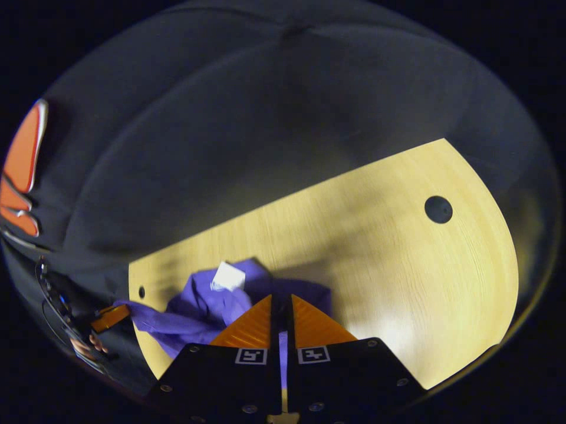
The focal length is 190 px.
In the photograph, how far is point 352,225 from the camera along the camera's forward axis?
1.020 ft

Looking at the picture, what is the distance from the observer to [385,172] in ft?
1.07

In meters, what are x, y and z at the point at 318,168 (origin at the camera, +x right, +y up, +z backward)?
(0.056, 0.080, -0.293)

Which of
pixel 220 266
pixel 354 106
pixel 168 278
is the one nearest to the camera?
pixel 354 106

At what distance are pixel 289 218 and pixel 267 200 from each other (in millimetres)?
57

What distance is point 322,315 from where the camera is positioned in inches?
4.04

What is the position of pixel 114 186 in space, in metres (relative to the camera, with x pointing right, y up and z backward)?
(-0.186, 0.035, -0.147)

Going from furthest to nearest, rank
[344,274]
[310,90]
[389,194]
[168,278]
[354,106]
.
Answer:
[168,278] → [389,194] → [344,274] → [354,106] → [310,90]

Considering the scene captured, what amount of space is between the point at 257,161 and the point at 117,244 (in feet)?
1.22

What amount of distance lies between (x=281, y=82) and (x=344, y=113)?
8.4cm

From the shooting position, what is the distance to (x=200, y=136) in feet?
0.47

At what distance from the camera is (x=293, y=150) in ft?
0.71

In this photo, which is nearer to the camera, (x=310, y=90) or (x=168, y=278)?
(x=310, y=90)

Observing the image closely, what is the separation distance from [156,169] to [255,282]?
0.848 feet

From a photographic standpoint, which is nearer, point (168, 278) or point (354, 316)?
point (354, 316)

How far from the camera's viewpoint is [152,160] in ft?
0.47

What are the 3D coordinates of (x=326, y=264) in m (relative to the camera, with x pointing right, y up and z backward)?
(0.073, -0.097, -0.296)

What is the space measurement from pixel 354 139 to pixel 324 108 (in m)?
0.09

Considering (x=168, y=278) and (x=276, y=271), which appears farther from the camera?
(x=168, y=278)

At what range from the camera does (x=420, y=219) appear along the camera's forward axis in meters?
0.26

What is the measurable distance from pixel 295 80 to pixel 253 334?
7.65 inches

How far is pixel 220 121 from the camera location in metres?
0.13

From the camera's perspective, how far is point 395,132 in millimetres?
232
